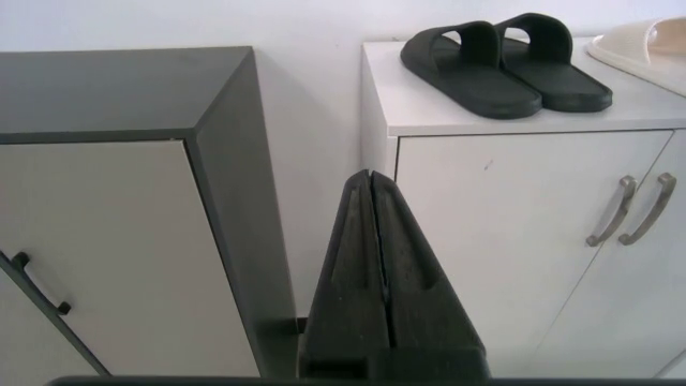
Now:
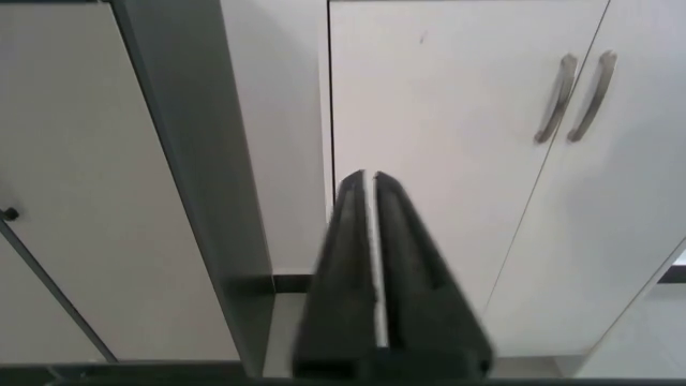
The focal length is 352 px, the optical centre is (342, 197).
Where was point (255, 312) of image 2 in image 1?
[278, 348]
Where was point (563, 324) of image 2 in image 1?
[614, 366]
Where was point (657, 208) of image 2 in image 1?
out of view
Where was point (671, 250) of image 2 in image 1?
out of view
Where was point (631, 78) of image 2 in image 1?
out of view
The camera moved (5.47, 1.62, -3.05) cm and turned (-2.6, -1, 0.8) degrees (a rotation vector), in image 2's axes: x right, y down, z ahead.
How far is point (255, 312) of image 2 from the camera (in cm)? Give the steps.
Same point in image 1: (278, 348)
Lens distortion: small
Without the rotation = (278, 348) rotated by (2.6, 1, -0.8) degrees = (287, 330)
Disparity in x = 287 - 255 = 32 px
Pixels from centre = 287 - 342 = -55 px
Depth = (focal length * move right - pixels from centre * move ahead) / disparity = (352 * 5.47 - (-55) * (-3.05)) / 32 = (1925.44 - 167.75) / 32 = 1757.69 / 32 = 54.9 cm
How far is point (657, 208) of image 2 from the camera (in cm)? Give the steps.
Same point in image 1: out of view, so can't triangulate
Depth ≈ 33.0 cm
